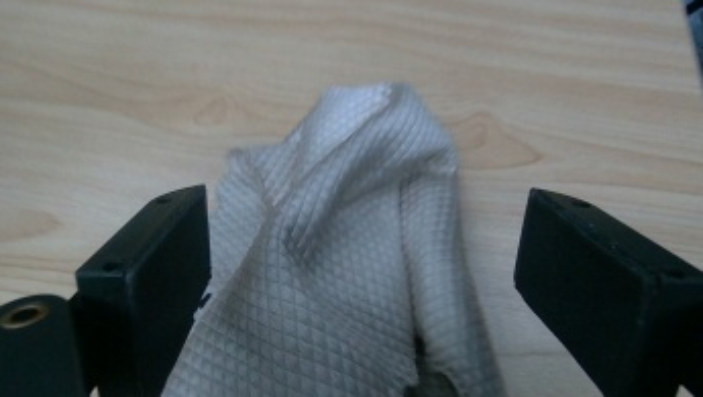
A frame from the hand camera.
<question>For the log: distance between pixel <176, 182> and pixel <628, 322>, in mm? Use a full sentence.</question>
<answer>The Euclidean distance from pixel <176, 182> to pixel <628, 322> measures 139 millimeters.</answer>
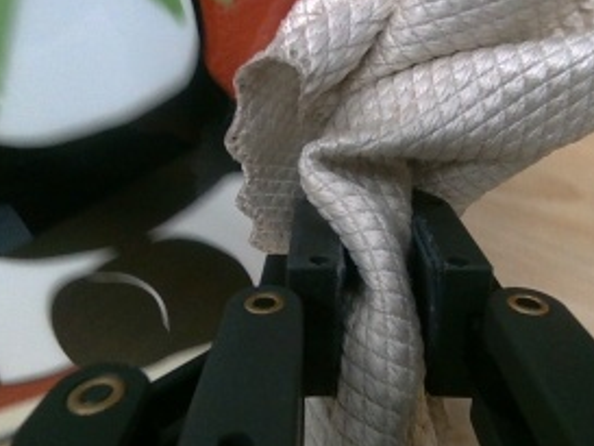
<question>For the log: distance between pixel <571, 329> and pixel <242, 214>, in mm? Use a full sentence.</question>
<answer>The Euclidean distance from pixel <571, 329> to pixel <242, 214> measures 59 millimeters.</answer>
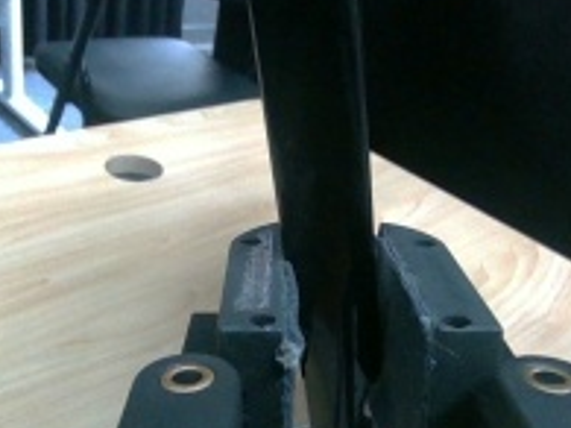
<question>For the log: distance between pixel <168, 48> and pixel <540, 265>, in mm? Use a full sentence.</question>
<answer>The Euclidean distance from pixel <168, 48> to pixel <540, 265> measures 1008 millimeters.</answer>
